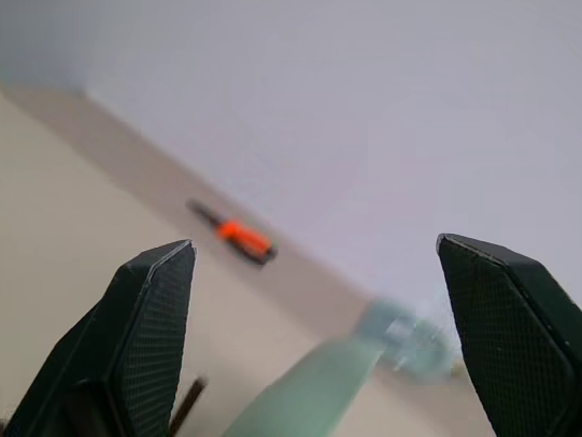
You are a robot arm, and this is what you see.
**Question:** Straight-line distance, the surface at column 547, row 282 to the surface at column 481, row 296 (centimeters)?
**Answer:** 1.3 cm

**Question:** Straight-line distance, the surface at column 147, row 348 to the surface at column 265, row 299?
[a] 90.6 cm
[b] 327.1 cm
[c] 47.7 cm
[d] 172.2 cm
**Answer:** [c] 47.7 cm

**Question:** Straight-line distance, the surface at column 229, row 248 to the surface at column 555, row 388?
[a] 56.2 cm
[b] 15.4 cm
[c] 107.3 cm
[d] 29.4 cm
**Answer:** [a] 56.2 cm

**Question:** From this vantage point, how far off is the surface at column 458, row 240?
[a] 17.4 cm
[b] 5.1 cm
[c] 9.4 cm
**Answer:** [c] 9.4 cm

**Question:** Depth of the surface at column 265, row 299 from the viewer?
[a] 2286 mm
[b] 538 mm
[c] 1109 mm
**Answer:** [b] 538 mm

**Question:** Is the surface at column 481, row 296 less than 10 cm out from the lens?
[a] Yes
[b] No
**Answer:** [a] Yes

